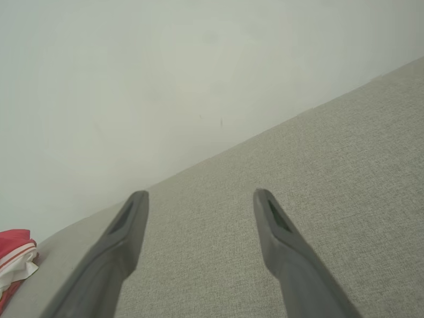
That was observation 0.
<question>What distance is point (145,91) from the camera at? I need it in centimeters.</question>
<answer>62.2</answer>
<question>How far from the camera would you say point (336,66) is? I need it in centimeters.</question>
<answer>55.6</answer>
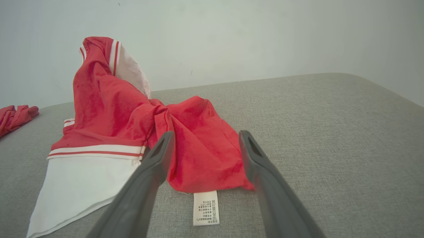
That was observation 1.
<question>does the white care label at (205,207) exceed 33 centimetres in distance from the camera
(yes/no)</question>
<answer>No.</answer>
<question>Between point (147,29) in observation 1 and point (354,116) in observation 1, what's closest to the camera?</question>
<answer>point (354,116) in observation 1</answer>
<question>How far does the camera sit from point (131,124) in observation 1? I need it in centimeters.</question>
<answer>24.4</answer>
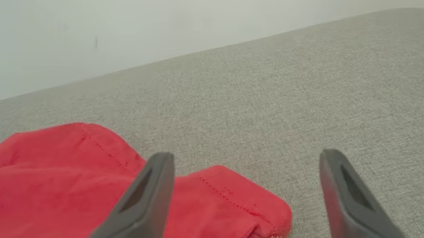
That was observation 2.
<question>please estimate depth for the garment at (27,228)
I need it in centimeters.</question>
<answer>20.1</answer>
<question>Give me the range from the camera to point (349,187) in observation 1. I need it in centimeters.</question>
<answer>16.6</answer>
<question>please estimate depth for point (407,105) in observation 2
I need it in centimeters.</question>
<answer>26.1</answer>
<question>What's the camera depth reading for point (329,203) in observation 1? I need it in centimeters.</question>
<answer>15.7</answer>
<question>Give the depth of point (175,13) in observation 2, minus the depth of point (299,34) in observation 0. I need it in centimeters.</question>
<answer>8.5</answer>
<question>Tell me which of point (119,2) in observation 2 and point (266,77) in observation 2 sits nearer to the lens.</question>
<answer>point (266,77) in observation 2</answer>
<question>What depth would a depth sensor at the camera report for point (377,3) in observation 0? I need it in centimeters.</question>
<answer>50.2</answer>
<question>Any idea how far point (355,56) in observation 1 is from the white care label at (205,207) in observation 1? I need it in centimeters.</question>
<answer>71.8</answer>
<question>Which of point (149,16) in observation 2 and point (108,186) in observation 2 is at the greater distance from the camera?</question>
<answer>point (149,16) in observation 2</answer>
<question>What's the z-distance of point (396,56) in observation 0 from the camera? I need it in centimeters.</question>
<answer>53.3</answer>
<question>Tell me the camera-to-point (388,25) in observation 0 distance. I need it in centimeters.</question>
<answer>51.4</answer>
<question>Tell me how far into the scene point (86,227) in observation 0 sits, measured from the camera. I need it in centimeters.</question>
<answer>52.3</answer>
